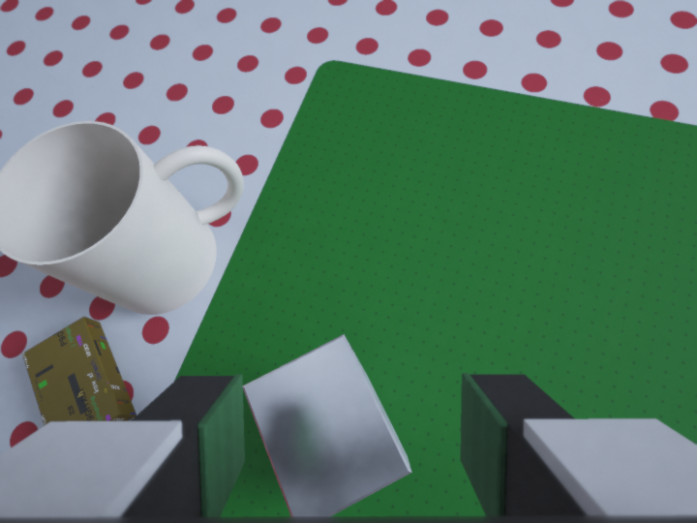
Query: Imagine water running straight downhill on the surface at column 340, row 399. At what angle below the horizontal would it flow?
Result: around 0 deg
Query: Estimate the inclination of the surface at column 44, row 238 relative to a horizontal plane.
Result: around 89 deg
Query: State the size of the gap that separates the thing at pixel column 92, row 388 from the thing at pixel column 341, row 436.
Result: around 11 cm
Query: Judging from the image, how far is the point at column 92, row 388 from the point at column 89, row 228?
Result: around 10 cm
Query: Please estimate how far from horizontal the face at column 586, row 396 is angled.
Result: around 0 deg
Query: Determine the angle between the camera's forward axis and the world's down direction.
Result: around 22 deg
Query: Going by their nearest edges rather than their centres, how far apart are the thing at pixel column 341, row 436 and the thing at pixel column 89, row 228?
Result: around 11 cm
